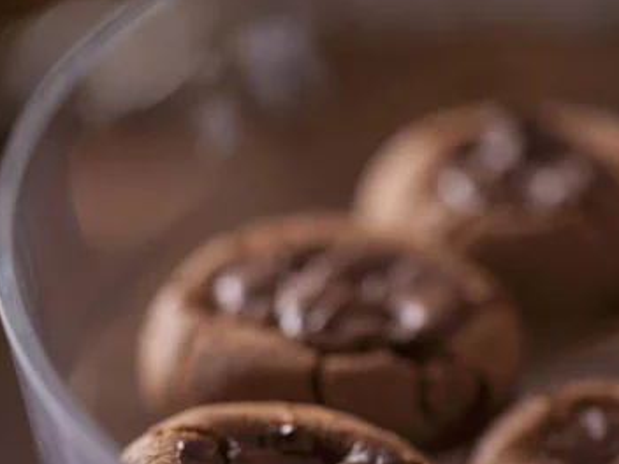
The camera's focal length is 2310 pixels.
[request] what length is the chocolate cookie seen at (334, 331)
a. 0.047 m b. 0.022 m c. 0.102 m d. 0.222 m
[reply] a.
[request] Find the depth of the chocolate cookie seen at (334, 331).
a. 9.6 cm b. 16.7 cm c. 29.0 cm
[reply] c.
